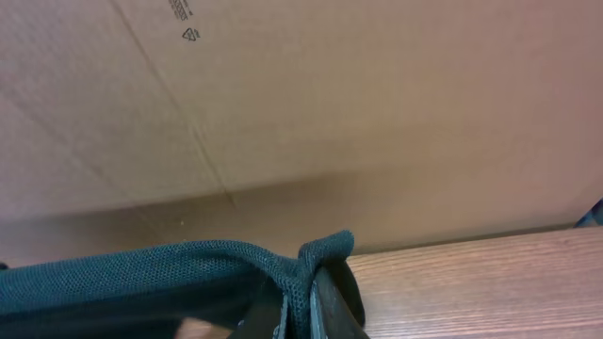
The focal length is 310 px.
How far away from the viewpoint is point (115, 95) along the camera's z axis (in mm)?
318

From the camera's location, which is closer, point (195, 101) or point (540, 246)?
point (195, 101)

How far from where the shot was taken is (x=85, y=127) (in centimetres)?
34.6

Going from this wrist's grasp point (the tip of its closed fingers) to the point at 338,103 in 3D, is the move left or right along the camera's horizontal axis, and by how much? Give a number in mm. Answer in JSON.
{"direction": "right", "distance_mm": 46}

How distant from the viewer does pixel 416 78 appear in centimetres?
33.1

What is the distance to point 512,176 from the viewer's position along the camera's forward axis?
0.483 meters

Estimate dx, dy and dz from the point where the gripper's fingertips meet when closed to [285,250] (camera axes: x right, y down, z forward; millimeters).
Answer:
(-26, 132, 523)

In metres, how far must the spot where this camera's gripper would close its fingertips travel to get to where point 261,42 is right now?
0.247

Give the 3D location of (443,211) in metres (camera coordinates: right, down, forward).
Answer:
(0.260, 0.078, 0.547)

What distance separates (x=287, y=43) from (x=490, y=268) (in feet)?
1.828

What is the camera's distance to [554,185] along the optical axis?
511mm

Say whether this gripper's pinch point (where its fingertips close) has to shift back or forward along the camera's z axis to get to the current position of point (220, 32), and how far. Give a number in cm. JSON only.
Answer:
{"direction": "forward", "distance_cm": 18.1}

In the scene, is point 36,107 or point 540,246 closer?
point 36,107

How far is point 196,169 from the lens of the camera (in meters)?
0.416

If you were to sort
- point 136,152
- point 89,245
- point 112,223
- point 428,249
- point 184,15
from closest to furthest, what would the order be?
point 184,15 → point 136,152 → point 112,223 → point 89,245 → point 428,249

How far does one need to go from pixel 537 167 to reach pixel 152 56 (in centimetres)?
55.3

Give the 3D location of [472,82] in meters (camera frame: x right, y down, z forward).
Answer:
(0.195, -0.096, 0.340)

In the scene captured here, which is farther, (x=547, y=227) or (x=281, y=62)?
(x=547, y=227)

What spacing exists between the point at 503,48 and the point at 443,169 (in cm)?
19.2

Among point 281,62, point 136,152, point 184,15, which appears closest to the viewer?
point 184,15

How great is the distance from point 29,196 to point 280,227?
0.377 meters

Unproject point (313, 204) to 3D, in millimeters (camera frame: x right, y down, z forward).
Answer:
(24, 60, 501)

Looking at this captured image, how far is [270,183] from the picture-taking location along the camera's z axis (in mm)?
449

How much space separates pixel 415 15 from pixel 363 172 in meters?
0.224

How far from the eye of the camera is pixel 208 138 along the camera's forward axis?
375 millimetres

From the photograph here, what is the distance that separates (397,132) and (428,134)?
43 mm

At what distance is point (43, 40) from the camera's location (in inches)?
10.63
